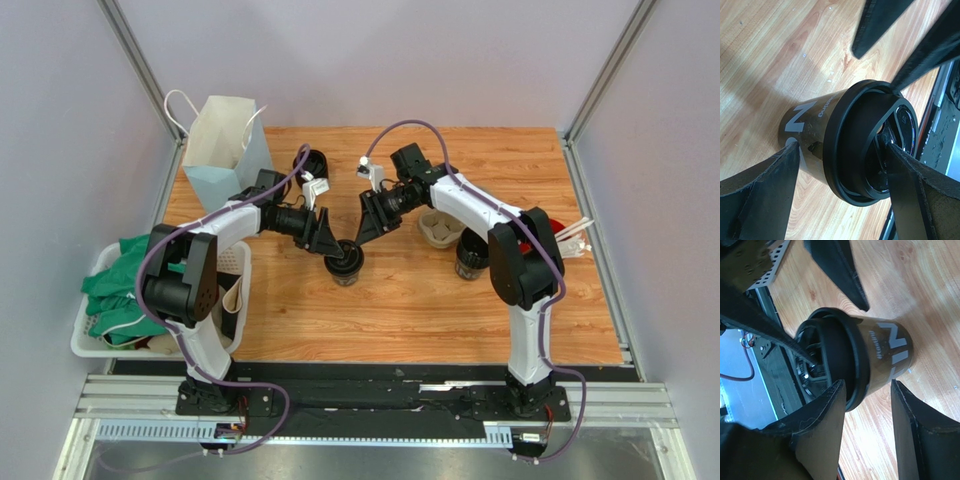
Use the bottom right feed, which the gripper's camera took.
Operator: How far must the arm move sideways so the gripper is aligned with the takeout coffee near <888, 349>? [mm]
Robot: 18 millimetres right
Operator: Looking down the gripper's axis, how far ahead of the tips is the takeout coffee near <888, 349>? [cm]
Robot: 4.3 centimetres
